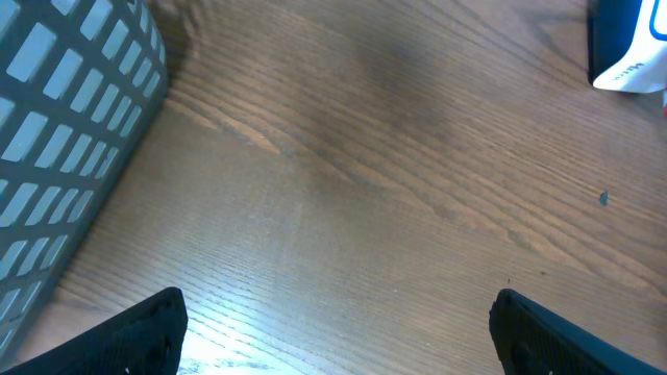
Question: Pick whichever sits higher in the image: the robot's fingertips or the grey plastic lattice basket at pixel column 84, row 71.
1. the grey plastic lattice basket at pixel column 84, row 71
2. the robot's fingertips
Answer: 1.

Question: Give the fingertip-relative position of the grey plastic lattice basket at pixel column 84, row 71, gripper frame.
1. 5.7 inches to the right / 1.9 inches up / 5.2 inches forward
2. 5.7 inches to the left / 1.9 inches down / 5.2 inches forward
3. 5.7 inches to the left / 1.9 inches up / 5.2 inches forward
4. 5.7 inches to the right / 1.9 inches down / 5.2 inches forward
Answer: 3.

